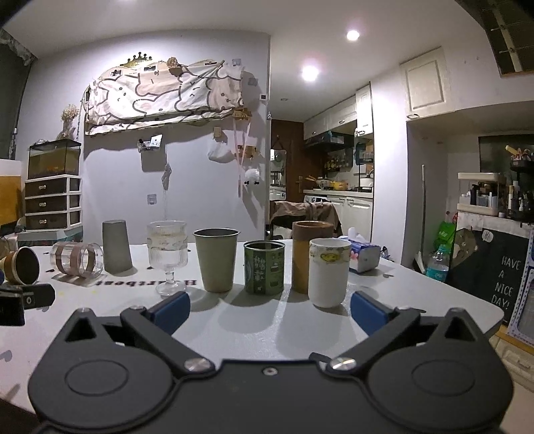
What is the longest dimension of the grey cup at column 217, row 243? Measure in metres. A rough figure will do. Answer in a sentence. The overall length of the grey cup at column 217, row 243 works out to 0.12m.
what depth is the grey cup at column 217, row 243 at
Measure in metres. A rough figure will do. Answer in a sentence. From where the picture was taken, the grey cup at column 217, row 243 is about 0.39m away.
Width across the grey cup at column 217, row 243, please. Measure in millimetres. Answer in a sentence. From the image, the width of the grey cup at column 217, row 243 is estimated at 63mm.
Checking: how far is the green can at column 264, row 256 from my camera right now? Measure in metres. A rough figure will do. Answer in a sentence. In camera coordinates, the green can at column 264, row 256 has a depth of 0.40m.
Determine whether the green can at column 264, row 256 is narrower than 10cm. yes
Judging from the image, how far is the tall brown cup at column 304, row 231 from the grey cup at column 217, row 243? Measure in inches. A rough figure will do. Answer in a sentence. A straight line from the tall brown cup at column 304, row 231 to the grey cup at column 217, row 243 would be 6in long.
